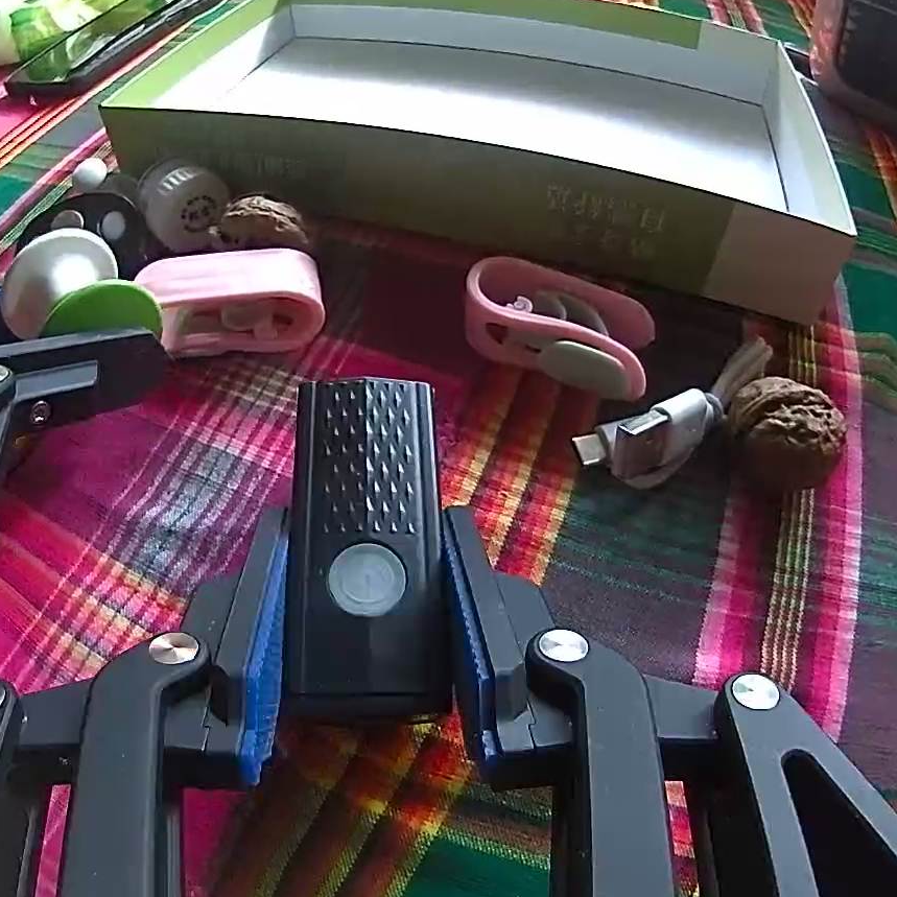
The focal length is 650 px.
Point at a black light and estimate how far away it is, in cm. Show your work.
Pixel: (370, 530)
Opposite edges: (287, 550), (442, 550)
Span in the image = 442 − 287 = 155 px
Actual span ≈ 2.6 cm
Distance from the camera = focal length × actual span ÷ span in the image = 650 × 2.6 ÷ 155 = 10.9 cm
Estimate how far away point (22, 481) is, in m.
0.15
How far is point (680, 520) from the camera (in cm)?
12.8
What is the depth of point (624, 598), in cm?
11.8
